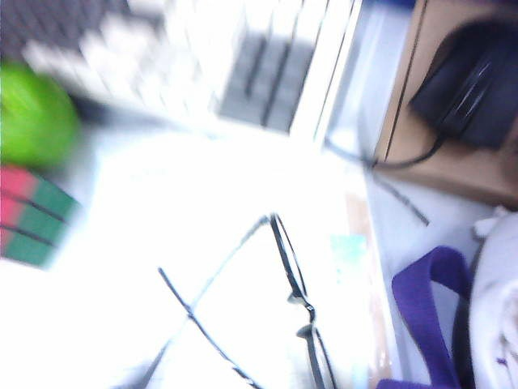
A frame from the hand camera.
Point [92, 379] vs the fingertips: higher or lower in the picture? Point [92, 379] is lower in the picture.
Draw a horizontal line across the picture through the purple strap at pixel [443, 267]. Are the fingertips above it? No.
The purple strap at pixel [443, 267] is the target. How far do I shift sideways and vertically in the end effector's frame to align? It's 12.9 centimetres to the right and 9.3 centimetres down.
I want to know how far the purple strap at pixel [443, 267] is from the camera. It's 25.2 centimetres away.
